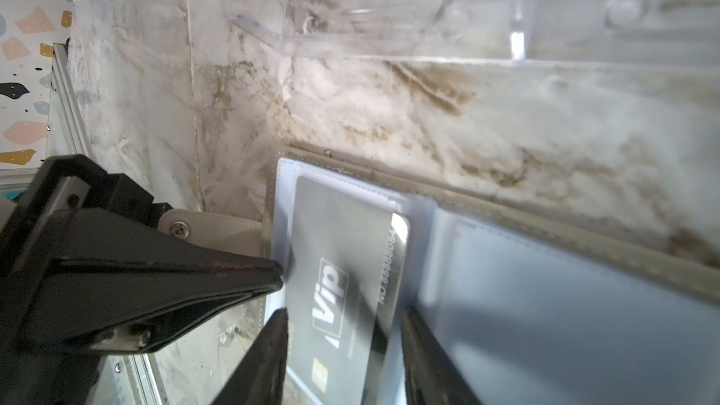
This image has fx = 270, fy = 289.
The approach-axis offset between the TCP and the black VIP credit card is 2.1 cm.
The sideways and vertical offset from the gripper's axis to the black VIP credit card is 0.1 cm to the right and 1.8 cm up.
